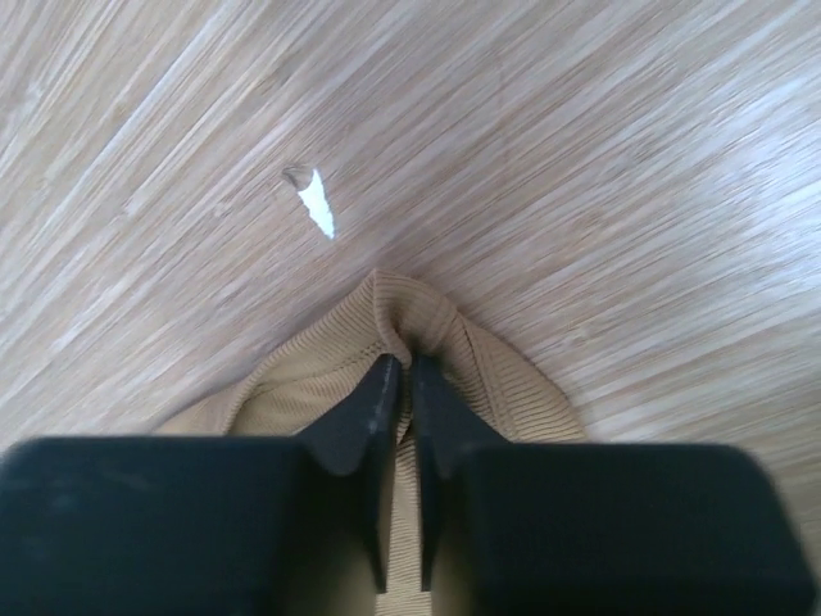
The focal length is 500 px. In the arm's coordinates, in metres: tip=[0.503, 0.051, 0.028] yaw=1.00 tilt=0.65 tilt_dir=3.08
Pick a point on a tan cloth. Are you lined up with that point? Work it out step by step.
Tan cloth: at (394, 315)
Where the gripper would land if lowered vertically: (403, 368)
Gap right in the image ≈ -0.002 m
Gap up in the image ≈ 0.016 m
Image right, in the arm's axes = (cos(yaw), sin(yaw)) = (cos(1.00), sin(1.00)) = (0.540, 0.841)
Image up, in the arm's axes = (-sin(yaw), cos(yaw)) = (-0.841, 0.540)
Move = gap right × image right + gap up × image up = -0.002 × (0.540, 0.841) + 0.016 × (-0.841, 0.540) = (-0.015, 0.007) m
Target = tip + move = (0.503, 0.051) + (-0.015, 0.007) = (0.488, 0.058) m
Distance to move = √((-0.015)² + 0.007²) = 0.017 m
Lined up (within 0.02 m)? 0.017 < 0.02, so yes
